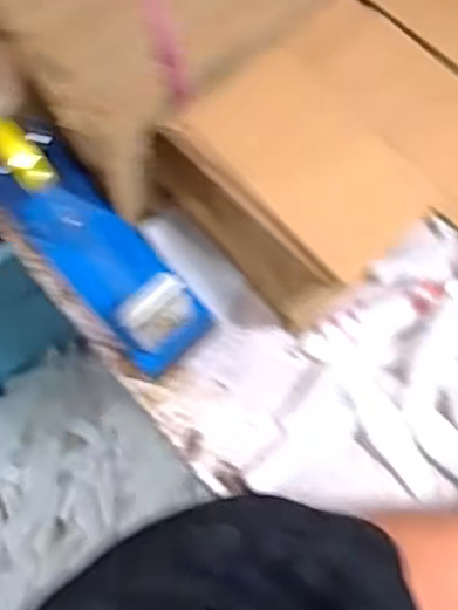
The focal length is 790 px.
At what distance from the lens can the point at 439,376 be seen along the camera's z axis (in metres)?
0.575

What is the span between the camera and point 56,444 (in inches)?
54.19

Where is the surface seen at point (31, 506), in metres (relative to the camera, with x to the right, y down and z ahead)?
(-0.307, 0.304, 1.347)

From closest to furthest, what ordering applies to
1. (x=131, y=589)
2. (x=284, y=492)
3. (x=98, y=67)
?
1. (x=131, y=589)
2. (x=98, y=67)
3. (x=284, y=492)

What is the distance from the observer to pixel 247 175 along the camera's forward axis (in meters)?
0.461

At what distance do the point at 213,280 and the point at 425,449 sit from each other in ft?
0.649

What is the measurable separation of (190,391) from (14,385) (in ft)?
3.030

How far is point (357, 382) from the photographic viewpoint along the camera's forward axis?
0.575m

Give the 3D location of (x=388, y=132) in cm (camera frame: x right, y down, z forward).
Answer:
(9.7, -10.4, 46.8)

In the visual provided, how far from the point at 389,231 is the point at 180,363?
21.9 cm

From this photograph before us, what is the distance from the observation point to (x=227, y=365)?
60.7 cm

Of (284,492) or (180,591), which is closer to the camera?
(180,591)

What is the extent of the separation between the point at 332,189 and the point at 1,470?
1.043 m

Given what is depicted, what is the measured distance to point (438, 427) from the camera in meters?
0.562

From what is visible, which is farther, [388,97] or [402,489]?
[402,489]

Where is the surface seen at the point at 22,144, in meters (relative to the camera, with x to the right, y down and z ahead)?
(-0.137, -0.107, 0.525)

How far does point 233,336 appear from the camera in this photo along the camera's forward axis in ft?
2.008

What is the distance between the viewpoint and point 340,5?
511 mm

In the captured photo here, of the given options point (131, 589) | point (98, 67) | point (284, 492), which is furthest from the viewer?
point (284, 492)

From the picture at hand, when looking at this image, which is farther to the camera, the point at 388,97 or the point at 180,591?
the point at 388,97

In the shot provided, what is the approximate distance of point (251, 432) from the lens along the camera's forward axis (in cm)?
59.1

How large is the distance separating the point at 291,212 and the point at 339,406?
0.571 ft

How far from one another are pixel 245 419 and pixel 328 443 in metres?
0.062
